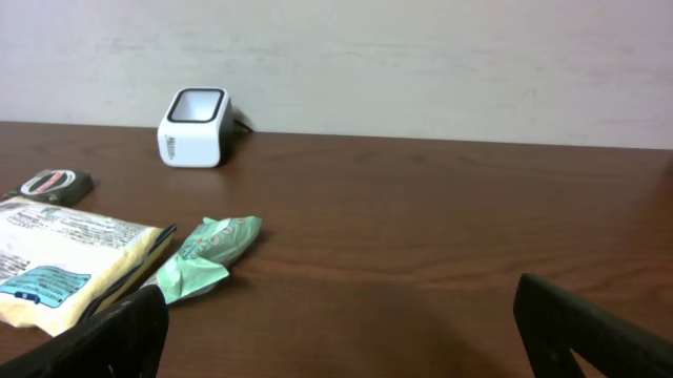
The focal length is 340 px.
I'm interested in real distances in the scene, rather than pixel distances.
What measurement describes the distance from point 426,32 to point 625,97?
327 millimetres

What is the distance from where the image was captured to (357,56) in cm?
52.3

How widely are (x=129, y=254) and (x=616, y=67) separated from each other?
67.1cm

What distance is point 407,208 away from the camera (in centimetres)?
41.7

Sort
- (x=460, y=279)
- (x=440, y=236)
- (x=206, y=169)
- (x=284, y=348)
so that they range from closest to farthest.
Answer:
(x=284, y=348) → (x=460, y=279) → (x=440, y=236) → (x=206, y=169)

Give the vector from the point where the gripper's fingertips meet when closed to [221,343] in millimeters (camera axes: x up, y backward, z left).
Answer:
(-86, -168, 86)

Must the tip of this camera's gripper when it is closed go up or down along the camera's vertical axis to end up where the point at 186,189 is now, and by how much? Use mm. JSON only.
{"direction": "up", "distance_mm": 32}

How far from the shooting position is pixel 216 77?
56.0 centimetres

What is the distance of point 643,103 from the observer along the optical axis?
0.52 m

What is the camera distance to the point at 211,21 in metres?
0.51

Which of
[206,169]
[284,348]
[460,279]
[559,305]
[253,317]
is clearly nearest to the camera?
[559,305]

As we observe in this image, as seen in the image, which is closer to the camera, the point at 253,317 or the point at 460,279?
the point at 253,317

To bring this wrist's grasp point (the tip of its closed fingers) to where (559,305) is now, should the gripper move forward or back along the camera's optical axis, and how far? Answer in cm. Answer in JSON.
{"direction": "back", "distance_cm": 1.9}

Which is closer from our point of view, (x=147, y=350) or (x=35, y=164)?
(x=147, y=350)

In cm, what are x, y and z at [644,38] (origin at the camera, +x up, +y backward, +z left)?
(21.0, -47.5, -43.6)

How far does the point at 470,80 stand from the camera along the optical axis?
52.7 cm

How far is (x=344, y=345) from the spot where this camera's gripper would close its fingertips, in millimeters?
189

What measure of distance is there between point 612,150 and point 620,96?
0.309 feet

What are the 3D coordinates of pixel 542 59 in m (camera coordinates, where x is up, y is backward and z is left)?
(0.190, -0.501, -0.309)

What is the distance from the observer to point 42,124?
2.061ft

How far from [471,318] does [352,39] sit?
41.1cm

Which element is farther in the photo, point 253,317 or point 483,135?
point 483,135

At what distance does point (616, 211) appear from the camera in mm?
420

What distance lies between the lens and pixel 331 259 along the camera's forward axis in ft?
1.12

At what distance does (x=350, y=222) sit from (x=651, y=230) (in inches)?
13.61

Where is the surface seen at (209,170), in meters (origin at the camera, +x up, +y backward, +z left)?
(0.024, -0.488, 0.177)
